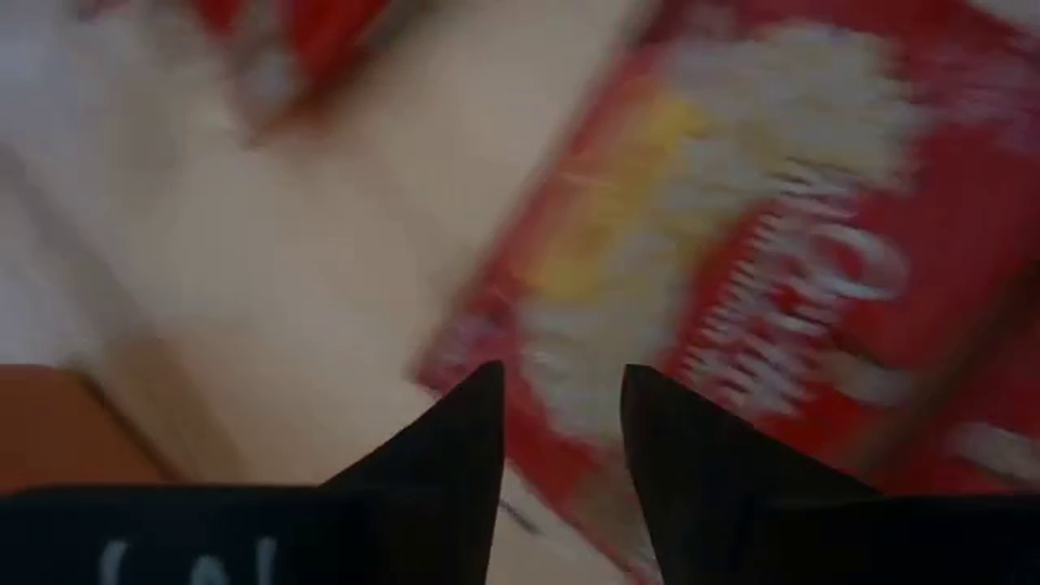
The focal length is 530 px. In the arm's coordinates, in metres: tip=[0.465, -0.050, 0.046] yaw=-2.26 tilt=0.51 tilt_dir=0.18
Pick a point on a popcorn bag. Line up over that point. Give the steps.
Popcorn bag: at (767, 241)
Spot straight below the gripper: (623, 358)
Gap right in the picture ≈ 0.038 m
Gap up in the picture ≈ 0.033 m
Picture right, in the arm's axes = (cos(yaw), sin(yaw)) = (cos(-2.26), sin(-2.26)) = (-0.636, -0.772)
Picture up, in the arm's axes = (-sin(yaw), cos(yaw)) = (0.772, -0.636)
Move = gap right × picture right + gap up × picture up = 0.038 × (-0.636, -0.772) + 0.033 × (0.772, -0.636) = (0.001, -0.050) m
Goal = tip + move = (0.465, -0.050) + (0.001, -0.050) = (0.466, -0.100) m
Length of the move = √(0.001² + (-0.050)²) = 0.050 m
Lined up to begin with (within 0.02 m)? 0.050 ≥ 0.02, so no
